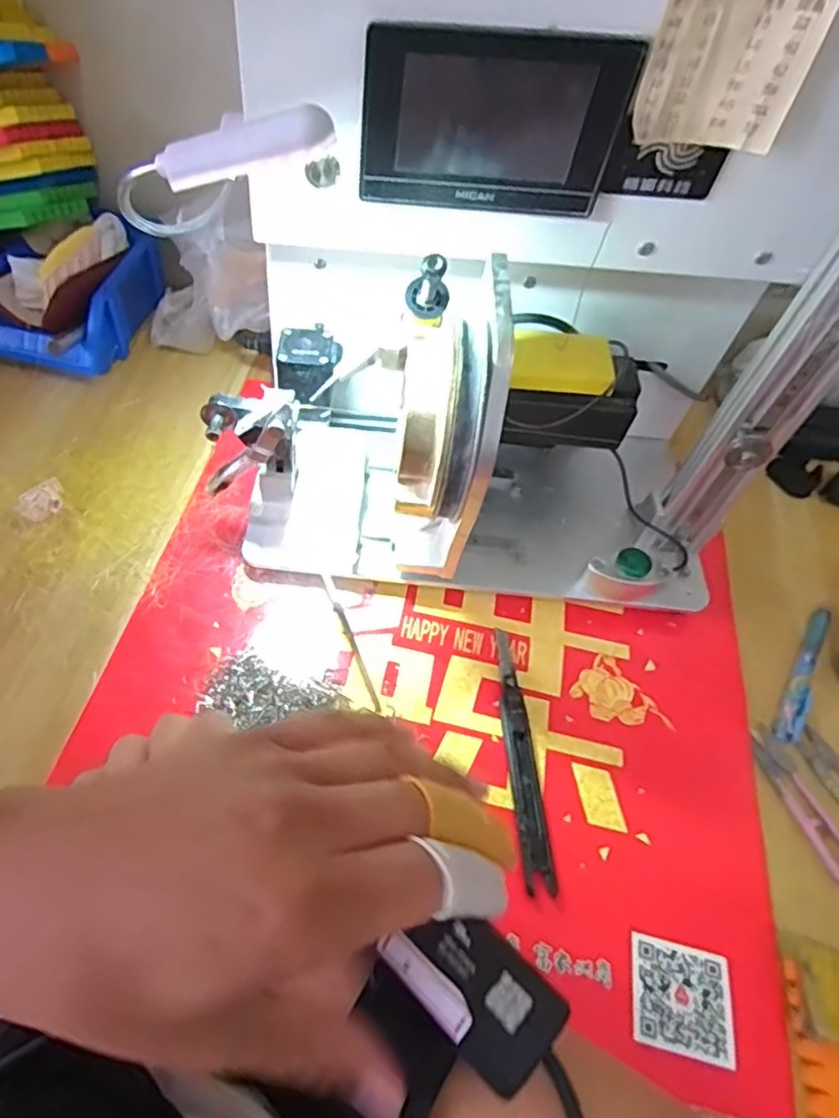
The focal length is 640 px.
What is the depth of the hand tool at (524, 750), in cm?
41.9
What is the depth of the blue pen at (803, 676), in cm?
45.0
